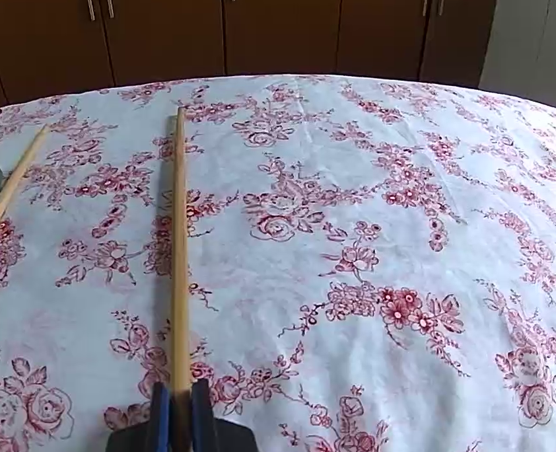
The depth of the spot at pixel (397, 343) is 14.5 centimetres.
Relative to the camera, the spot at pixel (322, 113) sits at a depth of 27.9 centimetres.
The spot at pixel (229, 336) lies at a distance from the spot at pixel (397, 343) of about 6.4 centimetres.
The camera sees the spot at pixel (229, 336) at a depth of 13.9 centimetres.
